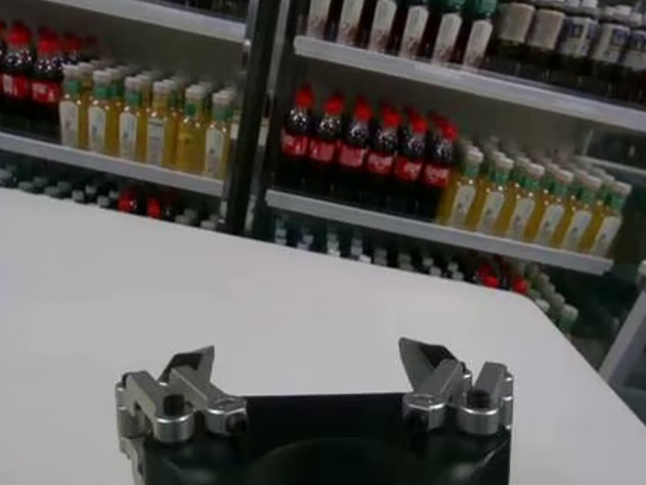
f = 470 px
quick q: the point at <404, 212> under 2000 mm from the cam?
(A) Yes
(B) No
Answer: (A) Yes
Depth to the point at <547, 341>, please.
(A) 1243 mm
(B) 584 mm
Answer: (B) 584 mm
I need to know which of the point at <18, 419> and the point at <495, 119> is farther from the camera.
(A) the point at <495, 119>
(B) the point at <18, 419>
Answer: (A) the point at <495, 119>
